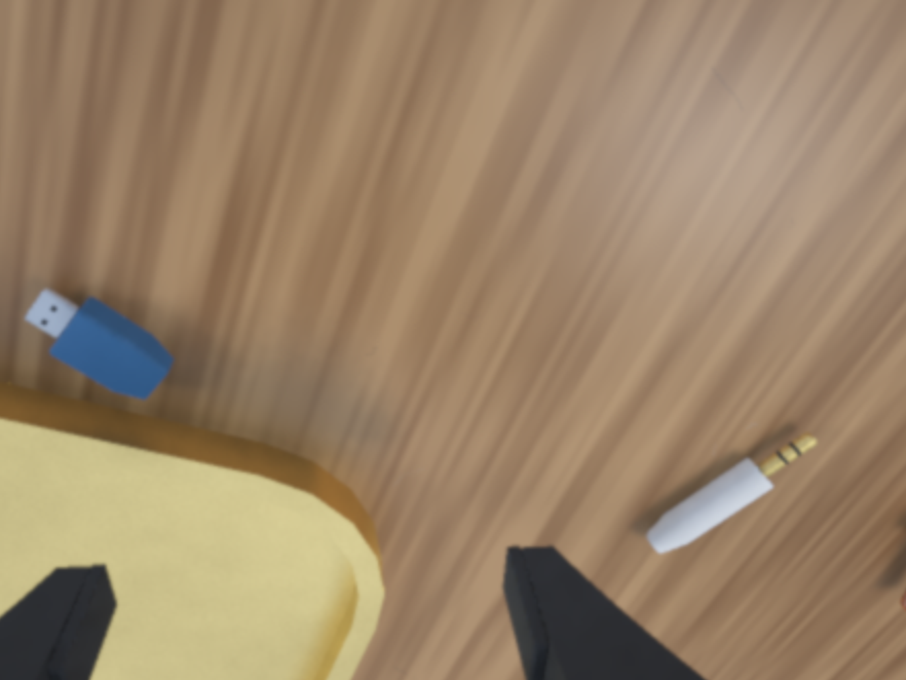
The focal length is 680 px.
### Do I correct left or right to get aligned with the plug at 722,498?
right

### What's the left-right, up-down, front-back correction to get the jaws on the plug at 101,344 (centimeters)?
3.9 to the left; 3.4 up; 2.8 forward

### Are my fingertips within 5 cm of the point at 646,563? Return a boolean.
False

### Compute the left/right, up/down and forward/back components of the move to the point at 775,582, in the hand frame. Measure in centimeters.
12.5 to the right; 5.3 down; 4.0 forward

